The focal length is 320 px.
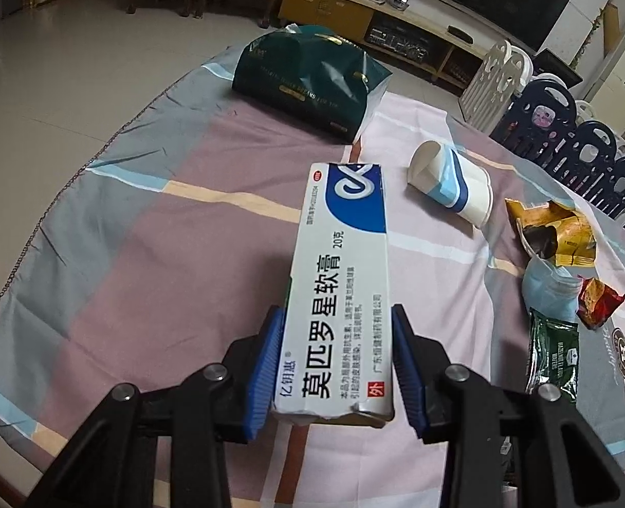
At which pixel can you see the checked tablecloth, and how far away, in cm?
[142, 254], 18.8 cm

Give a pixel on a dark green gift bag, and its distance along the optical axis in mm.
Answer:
(312,79), 285 mm

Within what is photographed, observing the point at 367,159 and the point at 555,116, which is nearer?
the point at 367,159

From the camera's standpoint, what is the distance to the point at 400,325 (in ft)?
0.347

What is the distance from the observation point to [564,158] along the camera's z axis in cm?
121.2

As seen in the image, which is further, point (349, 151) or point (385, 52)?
point (385, 52)

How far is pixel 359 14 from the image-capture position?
159.8cm

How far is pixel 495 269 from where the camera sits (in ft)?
0.886

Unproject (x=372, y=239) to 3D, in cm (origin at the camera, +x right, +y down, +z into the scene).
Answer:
(2.6, -0.6, 13.3)

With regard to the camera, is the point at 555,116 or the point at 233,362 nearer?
the point at 233,362

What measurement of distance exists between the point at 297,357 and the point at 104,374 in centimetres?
12.0

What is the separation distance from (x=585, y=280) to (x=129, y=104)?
58.55 inches

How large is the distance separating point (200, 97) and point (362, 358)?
30.9 centimetres

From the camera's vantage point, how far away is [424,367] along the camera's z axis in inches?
3.21

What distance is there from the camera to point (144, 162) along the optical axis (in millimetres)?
230

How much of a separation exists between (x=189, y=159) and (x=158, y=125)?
0.058m

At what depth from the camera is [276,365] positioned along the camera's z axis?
4.10 inches

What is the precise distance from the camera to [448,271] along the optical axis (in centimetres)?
25.2

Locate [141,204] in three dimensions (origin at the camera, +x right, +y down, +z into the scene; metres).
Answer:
(-0.128, -0.035, 0.209)
